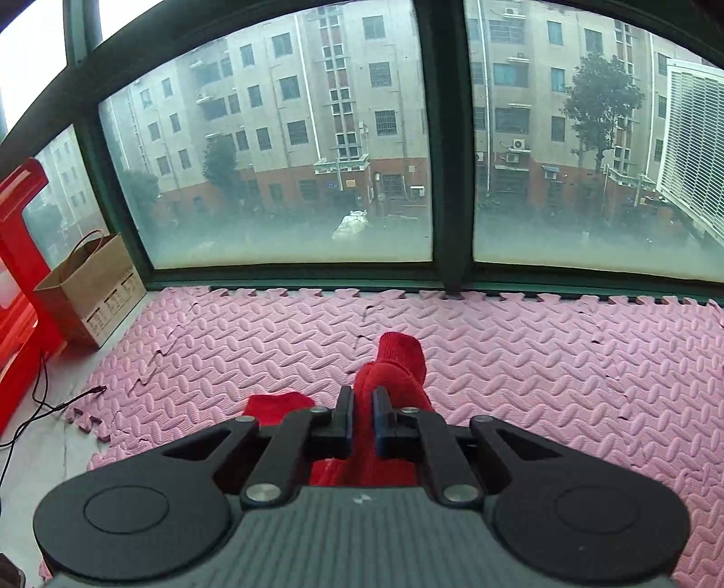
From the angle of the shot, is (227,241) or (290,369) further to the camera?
(227,241)

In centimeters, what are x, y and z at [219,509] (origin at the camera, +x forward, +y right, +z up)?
(4.7, -2.5, -3.4)

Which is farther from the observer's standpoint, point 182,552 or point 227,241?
point 227,241

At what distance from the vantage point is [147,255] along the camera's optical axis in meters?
0.587

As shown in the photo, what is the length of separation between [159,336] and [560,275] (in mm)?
607

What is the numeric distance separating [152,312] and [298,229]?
29.6 centimetres

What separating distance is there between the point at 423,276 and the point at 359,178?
16.4 cm

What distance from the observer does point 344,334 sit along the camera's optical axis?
15.88 inches

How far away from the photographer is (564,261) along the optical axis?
0.433 meters

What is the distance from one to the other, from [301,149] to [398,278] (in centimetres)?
22.9

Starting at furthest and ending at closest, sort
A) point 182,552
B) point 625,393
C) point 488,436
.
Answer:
1. point 625,393
2. point 488,436
3. point 182,552

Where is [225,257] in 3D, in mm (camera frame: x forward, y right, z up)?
(560, -242, 99)

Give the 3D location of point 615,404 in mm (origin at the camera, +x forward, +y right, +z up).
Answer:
(264, 261, -93)

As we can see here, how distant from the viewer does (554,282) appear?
42.8 centimetres

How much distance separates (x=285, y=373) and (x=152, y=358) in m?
0.218

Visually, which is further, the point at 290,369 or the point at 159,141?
the point at 159,141

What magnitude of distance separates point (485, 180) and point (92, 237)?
75.0cm

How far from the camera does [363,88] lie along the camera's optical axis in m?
0.347

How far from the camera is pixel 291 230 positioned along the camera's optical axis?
50.3cm

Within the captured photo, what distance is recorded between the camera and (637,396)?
26.1 centimetres

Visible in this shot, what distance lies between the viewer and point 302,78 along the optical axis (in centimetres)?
34.8

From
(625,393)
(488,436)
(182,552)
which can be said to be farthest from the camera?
(625,393)

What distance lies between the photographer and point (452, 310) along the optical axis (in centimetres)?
41.4
